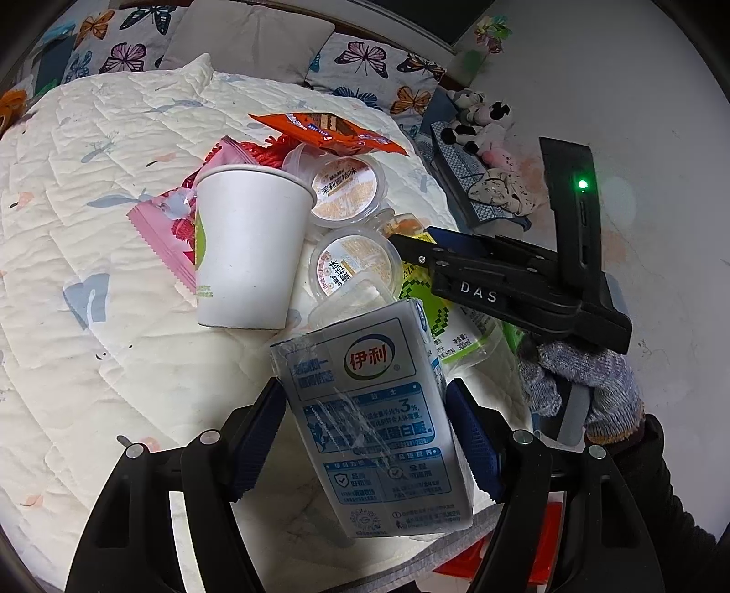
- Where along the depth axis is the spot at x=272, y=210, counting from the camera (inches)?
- 5.3 inches
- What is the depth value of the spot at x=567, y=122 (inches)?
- 30.7 inches
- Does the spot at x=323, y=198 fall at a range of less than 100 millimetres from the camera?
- no
